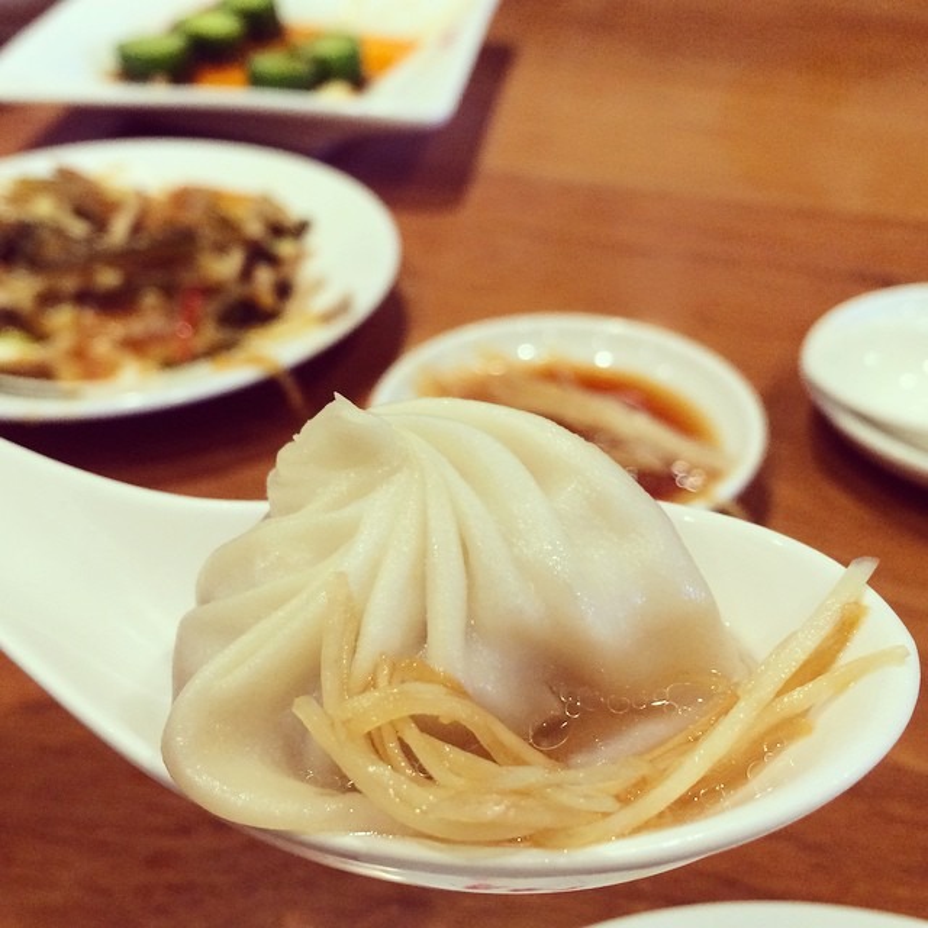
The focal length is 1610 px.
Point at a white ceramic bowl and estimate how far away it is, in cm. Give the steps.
Location: (608, 354)
Endpoints: (408, 351), (764, 412)
Size in the image = sqrt((764 - 408)^2 + (412 - 351)^2) = 361 px
Real size ≈ 8.8 cm
Depth = focal length * real size / size in the image = 1610 * 8.8 / 361 = 39.2 cm
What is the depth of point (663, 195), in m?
0.470
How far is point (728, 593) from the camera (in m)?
0.280
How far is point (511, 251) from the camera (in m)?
0.450
